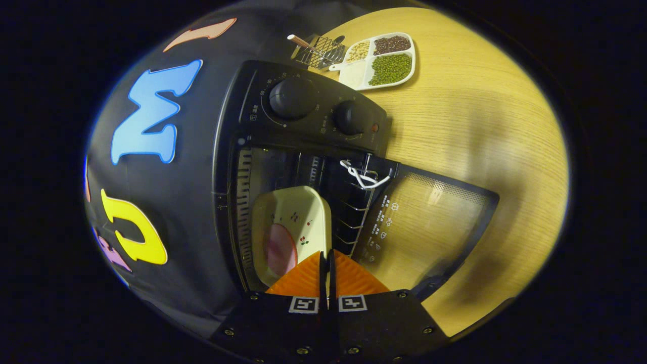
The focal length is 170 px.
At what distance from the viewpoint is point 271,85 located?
0.091 meters

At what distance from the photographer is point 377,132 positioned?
0.549 ft

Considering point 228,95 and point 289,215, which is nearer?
point 228,95

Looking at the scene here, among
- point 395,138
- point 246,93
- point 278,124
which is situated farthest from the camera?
point 395,138

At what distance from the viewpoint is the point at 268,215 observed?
18.2 cm

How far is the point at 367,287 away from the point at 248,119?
5.76 inches

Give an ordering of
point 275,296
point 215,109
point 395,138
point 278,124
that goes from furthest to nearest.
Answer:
point 215,109 → point 395,138 → point 278,124 → point 275,296

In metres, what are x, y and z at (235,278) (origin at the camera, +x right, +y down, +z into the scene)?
(-0.098, 0.116, 0.129)

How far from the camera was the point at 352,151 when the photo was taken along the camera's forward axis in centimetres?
16.3

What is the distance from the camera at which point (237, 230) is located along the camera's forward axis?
12.5cm

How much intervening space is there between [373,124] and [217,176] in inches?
6.24

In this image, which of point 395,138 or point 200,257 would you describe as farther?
point 200,257

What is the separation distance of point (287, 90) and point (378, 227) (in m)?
0.189

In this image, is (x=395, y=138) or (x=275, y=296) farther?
(x=395, y=138)

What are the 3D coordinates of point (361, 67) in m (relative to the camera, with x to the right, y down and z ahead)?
(0.061, -0.223, 0.196)

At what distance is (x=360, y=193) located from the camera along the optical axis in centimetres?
16.3

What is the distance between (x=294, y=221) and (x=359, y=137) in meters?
0.119

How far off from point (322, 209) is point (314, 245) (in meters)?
0.041

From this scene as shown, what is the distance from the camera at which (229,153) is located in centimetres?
9.8

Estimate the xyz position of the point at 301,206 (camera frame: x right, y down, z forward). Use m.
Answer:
(-0.024, 0.024, 0.162)

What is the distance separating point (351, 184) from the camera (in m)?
0.170

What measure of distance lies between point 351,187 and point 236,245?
13.5 cm

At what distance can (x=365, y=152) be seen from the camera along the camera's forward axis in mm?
173
